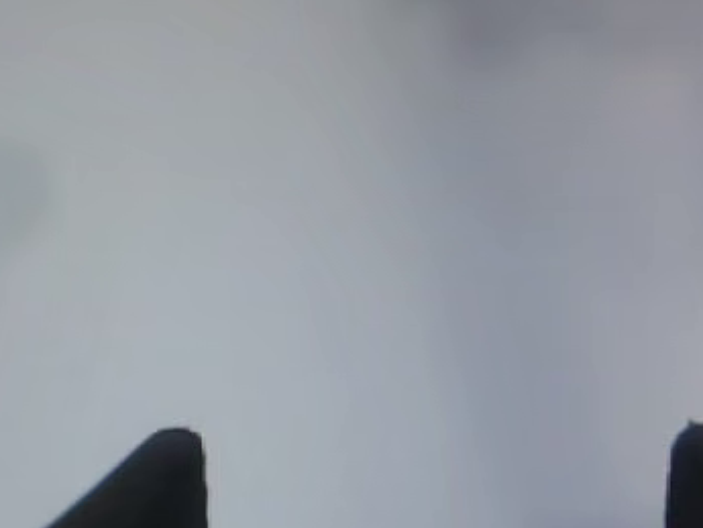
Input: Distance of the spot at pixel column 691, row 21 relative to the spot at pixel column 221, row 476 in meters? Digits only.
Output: 0.228
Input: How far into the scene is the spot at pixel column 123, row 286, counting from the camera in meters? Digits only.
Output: 0.341
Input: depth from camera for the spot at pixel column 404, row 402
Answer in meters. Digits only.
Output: 0.347
